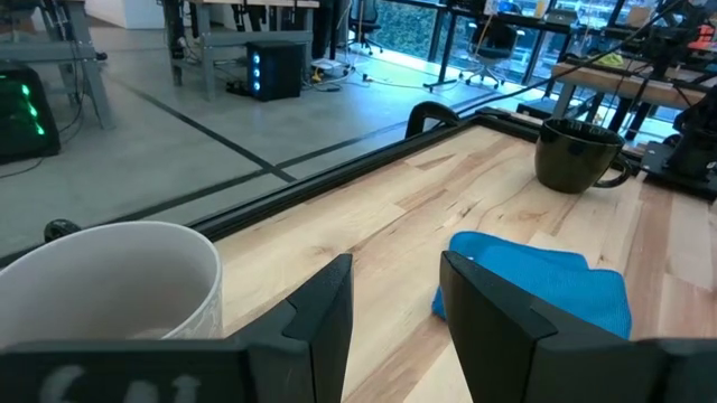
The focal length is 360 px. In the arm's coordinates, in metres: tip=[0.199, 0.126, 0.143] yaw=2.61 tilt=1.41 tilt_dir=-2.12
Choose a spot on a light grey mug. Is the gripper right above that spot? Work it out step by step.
Light grey mug: at (120, 281)
Spot straight below the gripper: below the image
Offset right in the image ≈ -0.149 m
Offset up in the image ≈ 0.085 m
Image right, in the arm's axes = (cos(yaw), sin(yaw)) = (cos(2.61), sin(2.61)) = (-0.862, 0.507)
Image up, in the arm's axes = (-sin(yaw), cos(yaw)) = (-0.507, -0.862)
Move = offset right · image right + offset up · image up = -0.149 · (-0.862, 0.507) + 0.085 · (-0.507, -0.862) = (0.085, -0.149) m
Target = tip + move = (0.199, 0.126) + (0.085, -0.149) = (0.284, -0.023) m
Length of the move = √(0.085² + (-0.149)²) = 0.172 m
Lined up (within 0.02 m)? 0.172 ≥ 0.02, so no
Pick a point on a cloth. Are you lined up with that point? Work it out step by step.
Cloth: at (551, 273)
Spot straight below the gripper: below the image
Offset right in the image ≈ 0.196 m
Offset up in the image ≈ 0.191 m
Image right, in the arm's axes = (cos(yaw), sin(yaw)) = (cos(2.61), sin(2.61)) = (-0.862, 0.507)
Image up, in the arm's axes = (-sin(yaw), cos(yaw)) = (-0.507, -0.862)
Move = offset right · image right + offset up · image up = 0.196 · (-0.862, 0.507) + 0.191 · (-0.507, -0.862) = (-0.266, -0.065) m
Target = tip + move = (0.199, 0.126) + (-0.266, -0.065) = (-0.067, 0.061) m
Length of the move = √((-0.266)² + (-0.065)²) = 0.274 m
Lined up (within 0.02 m)? 0.274 ≥ 0.02, so no
